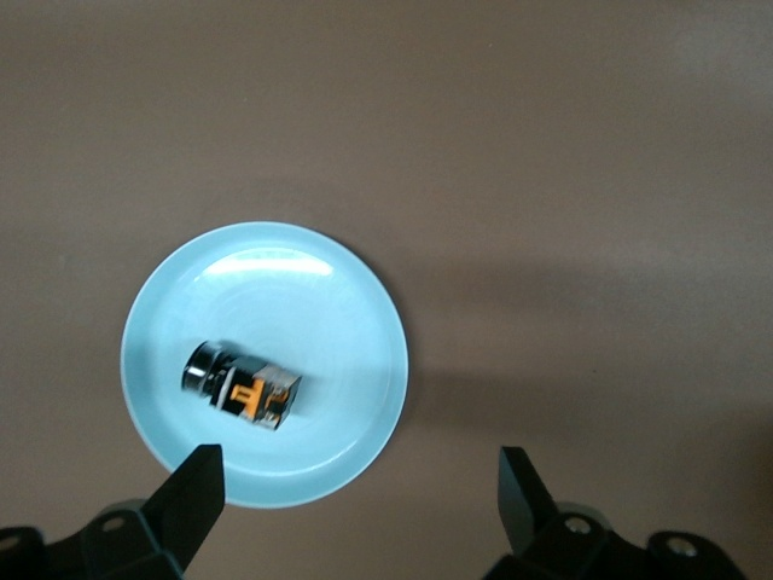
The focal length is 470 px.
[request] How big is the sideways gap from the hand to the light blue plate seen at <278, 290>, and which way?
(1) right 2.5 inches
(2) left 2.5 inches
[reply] 2
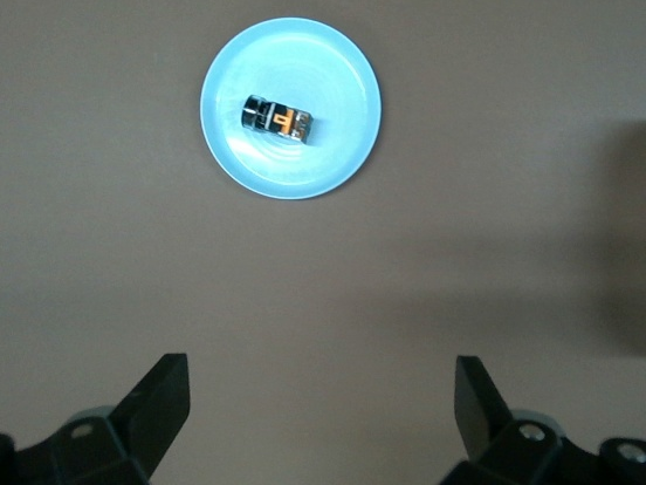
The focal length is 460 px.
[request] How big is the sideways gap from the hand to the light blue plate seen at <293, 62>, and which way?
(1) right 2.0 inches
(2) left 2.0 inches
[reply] 2
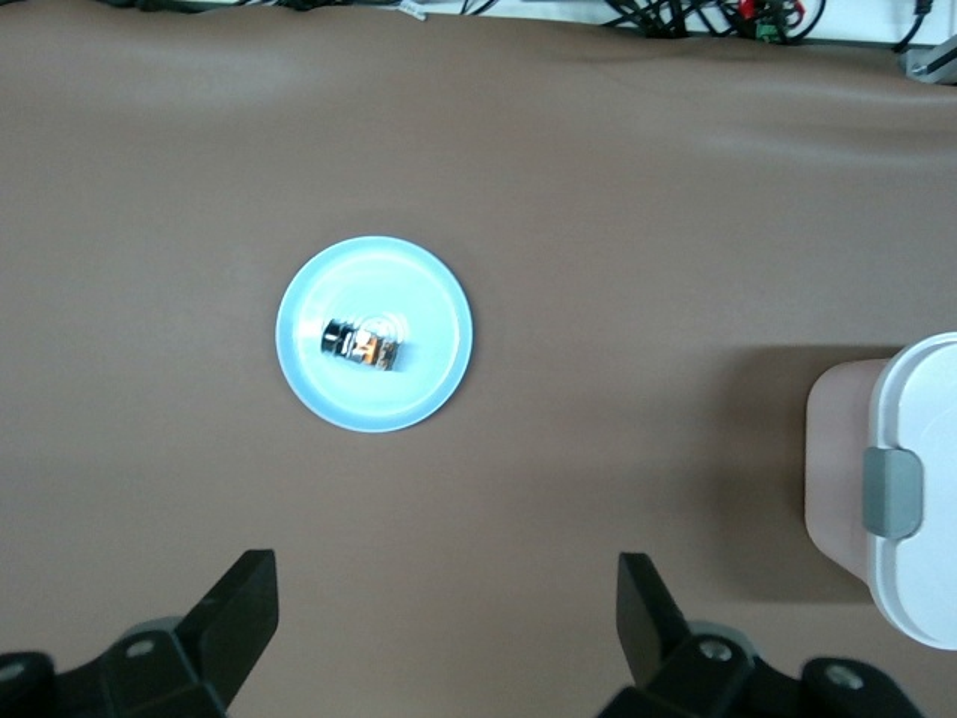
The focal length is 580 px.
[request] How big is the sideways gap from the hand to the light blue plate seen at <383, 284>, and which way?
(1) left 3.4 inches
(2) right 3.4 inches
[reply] 1
